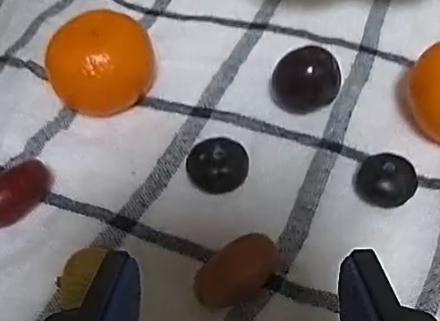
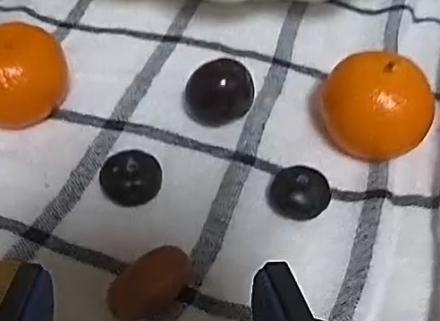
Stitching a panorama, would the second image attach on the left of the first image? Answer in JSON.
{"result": "no"}
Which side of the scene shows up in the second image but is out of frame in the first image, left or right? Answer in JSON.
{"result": "right"}
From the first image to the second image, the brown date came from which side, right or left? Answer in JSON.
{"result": "right"}
